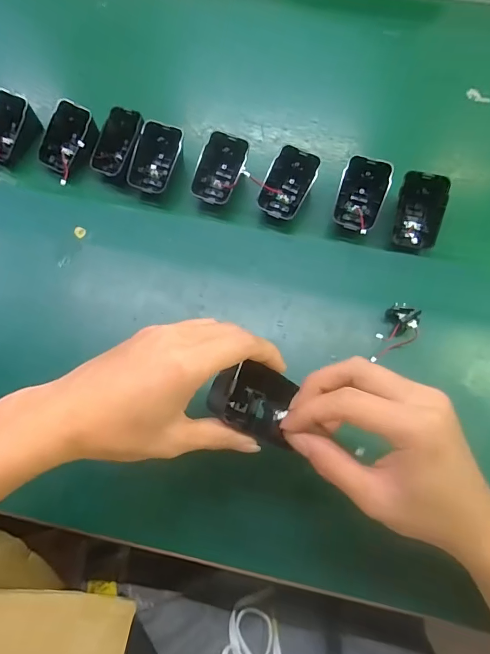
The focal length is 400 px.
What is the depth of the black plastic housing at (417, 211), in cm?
39.2
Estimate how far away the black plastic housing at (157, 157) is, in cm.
41.9
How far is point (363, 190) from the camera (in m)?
0.388
